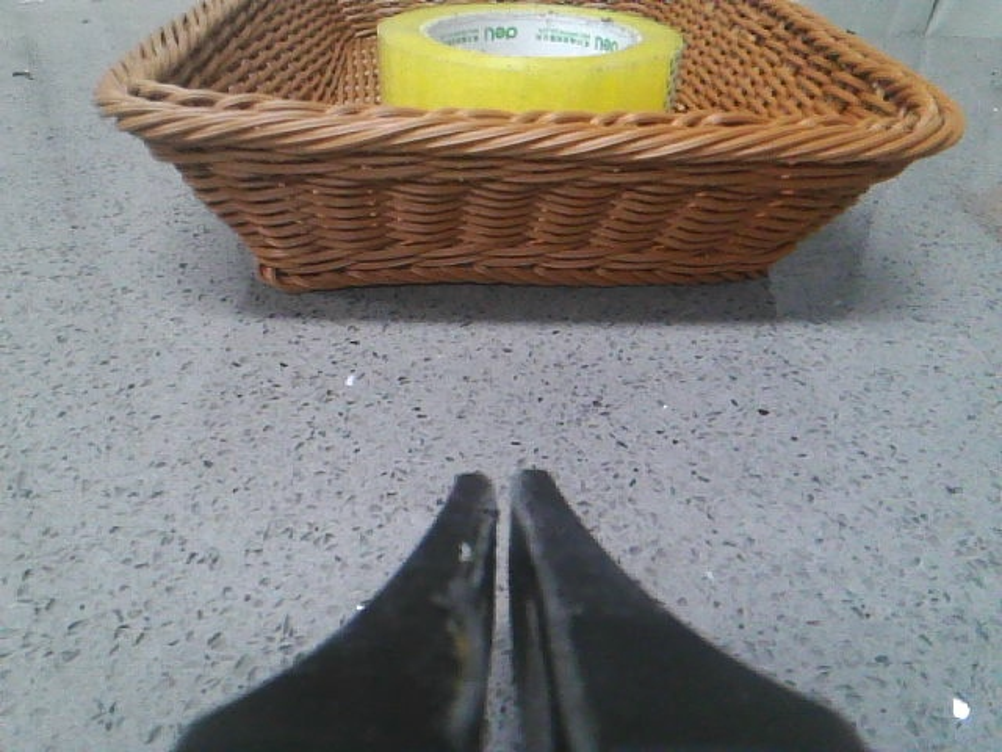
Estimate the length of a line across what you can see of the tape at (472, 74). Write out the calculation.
True span ≈ 10.1 cm
Edge pixels: (379, 54), (676, 60)
Span in pixels = √((676 - 379)² + (60 - 54)²) = 297 px
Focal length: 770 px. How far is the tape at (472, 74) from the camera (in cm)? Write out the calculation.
Depth = focal length · true span / span in pixels = 770 · 10.1 / 297 = 26.2 cm
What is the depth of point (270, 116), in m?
0.188
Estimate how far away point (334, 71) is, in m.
0.404
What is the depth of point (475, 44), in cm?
31.6
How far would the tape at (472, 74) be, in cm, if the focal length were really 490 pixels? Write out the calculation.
Depth = focal length · true span / span in pixels = 490 · 10.1 / 297 = 16.7 cm
